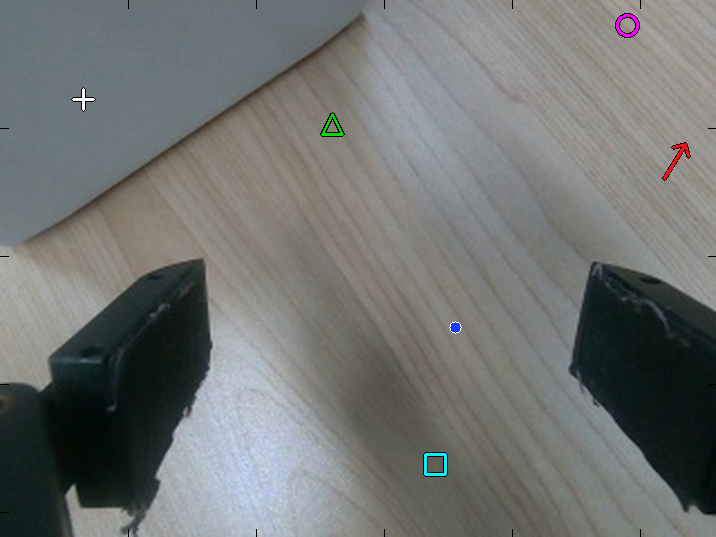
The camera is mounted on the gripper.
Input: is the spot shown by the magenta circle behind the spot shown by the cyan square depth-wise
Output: yes
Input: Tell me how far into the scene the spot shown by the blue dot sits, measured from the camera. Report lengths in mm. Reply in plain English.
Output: The range from the camera to the spot shown by the blue dot is 153 millimetres.
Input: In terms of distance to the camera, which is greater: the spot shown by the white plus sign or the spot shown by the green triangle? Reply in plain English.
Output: Depth comparison of the spot shown by the white plus sign and the spot shown by the green triangle: the farther is the spot shown by the green triangle.
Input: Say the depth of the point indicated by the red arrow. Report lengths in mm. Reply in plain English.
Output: The point indicated by the red arrow appears at a camera distance of 161 millimetres.
